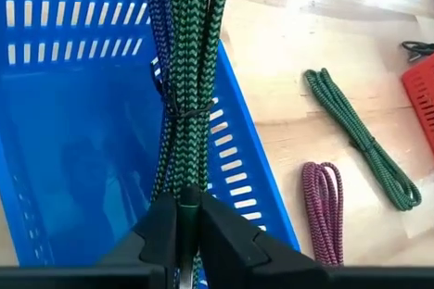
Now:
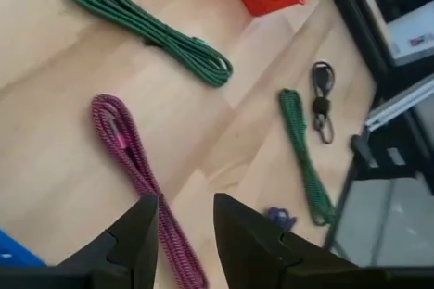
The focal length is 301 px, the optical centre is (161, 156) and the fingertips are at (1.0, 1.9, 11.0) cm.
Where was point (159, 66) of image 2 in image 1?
[355, 165]
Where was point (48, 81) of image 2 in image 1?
[279, 134]
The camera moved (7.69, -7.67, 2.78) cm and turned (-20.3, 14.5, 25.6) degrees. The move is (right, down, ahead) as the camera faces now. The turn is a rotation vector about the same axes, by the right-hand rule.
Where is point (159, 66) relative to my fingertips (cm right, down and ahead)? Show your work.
Match in image 1: (355, 165)
Lens distortion: small
Corrected for the turn = (355, 165) rotated by (20.3, -14.5, -25.6) degrees = (237, -6)
Shift in x = 237 - 159 = 78 px
Pixels from centre = 237 - 161 = 76 px
Depth = (focal length * move right - pixels from centre * move ahead) / shift = (301 * 7.69 - 76 * 2.78) / 78 = (2314.69 - 211.28) / 78 = 2103.41 / 78 = 27.0 cm
Right of the camera = (x - centre x) * depth / focal length = (159 - 161) * 27.0 / 301 = -0.2 cm
Down from the camera = (y - centre y) * depth / focal length = (66 - 156) * 27.0 / 301 = -8.1 cm
From the fingertips = (right, down, depth) - fingertips = (-0.2, -8.1, 27.0) - (1.0, 1.9, 11.0) = (-1.2, -10.0, 16.0) cm
Is that point where the fingertips would close? no
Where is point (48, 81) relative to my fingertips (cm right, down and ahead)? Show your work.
Match in image 1: (279, 134)
Lens distortion: small
Corrected for the turn = (279, 134) rotated by (20.3, -14.5, -25.6) degrees = (161, -10)
Shift in x = 161 - 48 = 113 px
Pixels from centre = 161 - 161 = 0 px
Depth = (focal length * move right - pixels from centre * move ahead) / shift = (301 * 7.69 - 0 * 2.78) / 113 = (2314.69 - 0) / 113 = 2314.69 / 113 = 20.5 cm
Right of the camera = (x - centre x) * depth / focal length = (48 - 161) * 20.5 / 301 = -7.7 cm
Down from the camera = (y - centre y) * depth / focal length = (81 - 156) * 20.5 / 301 = -5.1 cm
From the fingertips = (right, down, depth) - fingertips = (-7.7, -5.1, 20.5) - (1.0, 1.9, 11.0) = (-8.7, -7.0, 9.5) cm
Is that point where the fingertips would close? no
